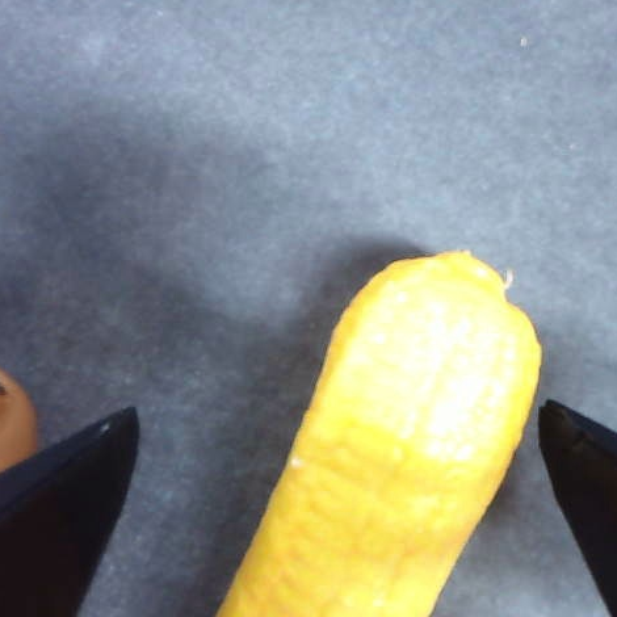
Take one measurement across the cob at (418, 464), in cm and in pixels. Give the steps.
Real size ≈ 3.9 cm
Opposite edges: (303, 417), (494, 496)
Size in the image = sqrt((494 - 303)^2 + (496 - 417)^2) = 207 px
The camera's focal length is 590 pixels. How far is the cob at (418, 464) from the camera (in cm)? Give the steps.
Distance = focal length * real size / size in the image = 590 * 3.9 / 207 = 11.1 cm
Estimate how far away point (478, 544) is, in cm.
14.4
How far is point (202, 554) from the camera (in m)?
0.153
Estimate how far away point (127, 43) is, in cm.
17.1
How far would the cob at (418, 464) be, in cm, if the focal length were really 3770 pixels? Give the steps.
Distance = focal length * real size / size in the image = 3770 * 3.9 / 207 = 71.0 cm
